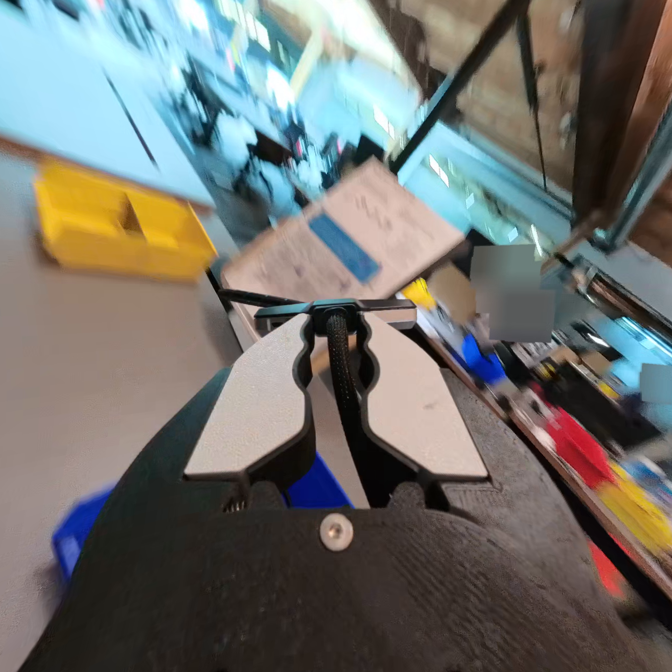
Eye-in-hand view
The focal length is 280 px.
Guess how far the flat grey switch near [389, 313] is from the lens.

Its depth is about 0.156m.

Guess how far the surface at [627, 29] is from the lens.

Its depth is about 1.967m.

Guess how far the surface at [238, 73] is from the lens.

Its depth is about 4.095m.

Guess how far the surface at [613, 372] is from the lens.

Its depth is about 4.046m.

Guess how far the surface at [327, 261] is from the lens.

Its depth is about 0.587m.

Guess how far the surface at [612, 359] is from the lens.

Its depth is about 4.190m.

